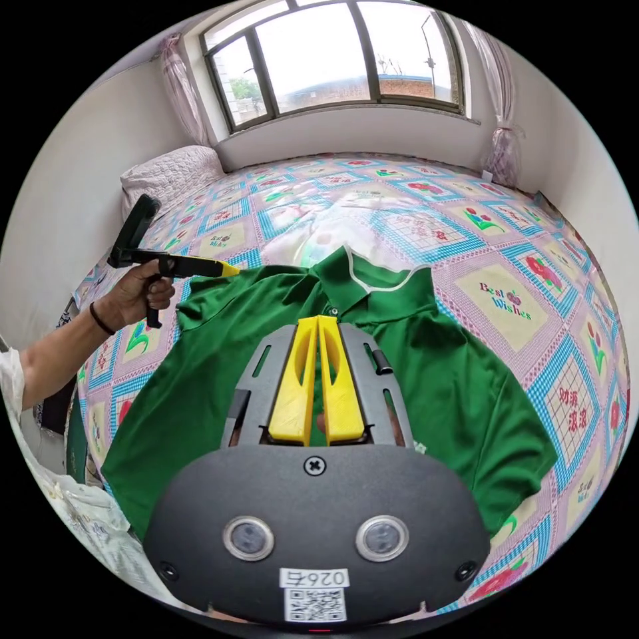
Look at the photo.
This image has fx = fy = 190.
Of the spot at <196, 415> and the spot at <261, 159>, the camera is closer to the spot at <196, 415>.
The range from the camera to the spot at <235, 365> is 24.8 centimetres.
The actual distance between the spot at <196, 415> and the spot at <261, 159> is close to 193.2 centimetres.
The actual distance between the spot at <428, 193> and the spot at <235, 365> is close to 74.6 centimetres.
